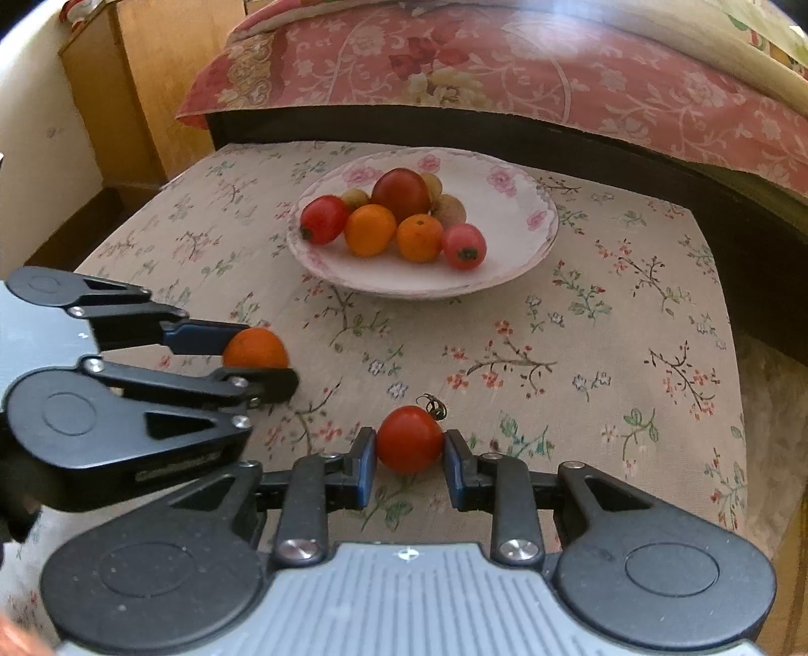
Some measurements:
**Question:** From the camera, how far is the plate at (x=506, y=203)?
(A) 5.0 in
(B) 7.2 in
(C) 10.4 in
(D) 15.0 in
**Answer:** C

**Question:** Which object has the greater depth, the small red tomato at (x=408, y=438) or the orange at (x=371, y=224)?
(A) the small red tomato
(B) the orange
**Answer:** B

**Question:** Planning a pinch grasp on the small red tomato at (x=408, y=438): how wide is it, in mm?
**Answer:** 25 mm

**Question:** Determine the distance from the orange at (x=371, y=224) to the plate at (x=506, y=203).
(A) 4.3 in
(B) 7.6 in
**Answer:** A

